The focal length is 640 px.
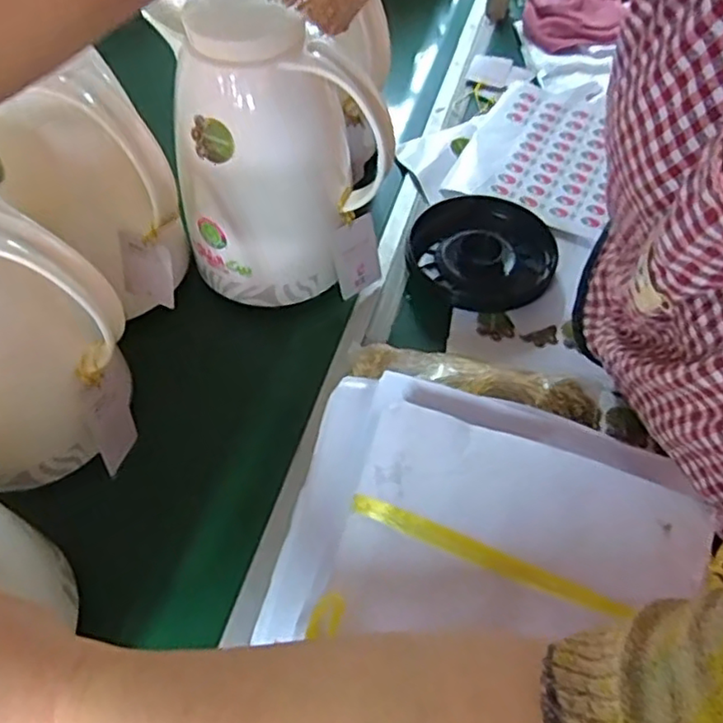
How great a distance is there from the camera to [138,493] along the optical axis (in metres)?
0.512

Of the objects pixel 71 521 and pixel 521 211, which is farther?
pixel 521 211

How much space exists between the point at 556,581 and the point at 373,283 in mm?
350

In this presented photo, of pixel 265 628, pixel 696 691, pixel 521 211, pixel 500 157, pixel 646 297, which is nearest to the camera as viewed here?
pixel 696 691

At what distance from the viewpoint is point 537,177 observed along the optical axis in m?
0.711

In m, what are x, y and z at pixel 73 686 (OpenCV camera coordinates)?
(-0.108, 0.122, 0.237)

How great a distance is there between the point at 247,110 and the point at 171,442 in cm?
27.9

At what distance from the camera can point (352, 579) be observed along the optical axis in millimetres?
347

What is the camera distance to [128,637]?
1.435 ft

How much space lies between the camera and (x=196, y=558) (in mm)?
484

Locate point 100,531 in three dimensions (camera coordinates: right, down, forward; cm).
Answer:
(-20.3, 13.2, 48.8)

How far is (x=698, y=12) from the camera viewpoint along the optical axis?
9.28 inches

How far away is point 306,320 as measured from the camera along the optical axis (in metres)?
0.607

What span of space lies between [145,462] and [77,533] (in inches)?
2.96

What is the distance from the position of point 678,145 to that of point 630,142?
0.034 m

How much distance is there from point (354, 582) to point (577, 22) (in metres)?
0.824

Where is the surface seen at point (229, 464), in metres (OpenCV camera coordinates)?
(-0.113, 0.088, 0.539)

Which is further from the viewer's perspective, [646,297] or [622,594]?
[622,594]

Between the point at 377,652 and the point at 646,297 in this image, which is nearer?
the point at 377,652

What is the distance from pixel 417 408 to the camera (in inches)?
15.41

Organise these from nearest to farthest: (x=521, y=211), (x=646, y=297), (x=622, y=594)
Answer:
(x=646, y=297) < (x=622, y=594) < (x=521, y=211)

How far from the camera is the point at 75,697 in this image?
0.235 metres

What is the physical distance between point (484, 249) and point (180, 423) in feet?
1.094
